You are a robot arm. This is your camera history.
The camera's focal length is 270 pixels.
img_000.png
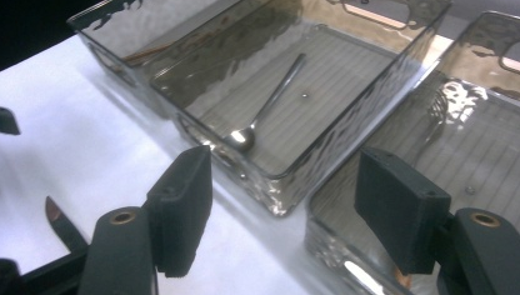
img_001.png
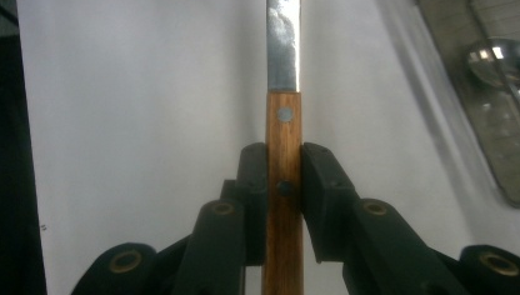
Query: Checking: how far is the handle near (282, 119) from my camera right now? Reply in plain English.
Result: Estimated at 3.4 in.
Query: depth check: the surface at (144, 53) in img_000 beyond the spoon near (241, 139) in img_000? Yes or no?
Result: yes
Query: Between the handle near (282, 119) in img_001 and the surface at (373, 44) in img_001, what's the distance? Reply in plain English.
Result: It comes to 4.6 in.
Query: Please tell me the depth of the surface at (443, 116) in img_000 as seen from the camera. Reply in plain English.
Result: Looks like 10.9 in.
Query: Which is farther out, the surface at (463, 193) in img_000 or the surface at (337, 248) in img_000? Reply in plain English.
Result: The surface at (463, 193) in img_000 is farther.
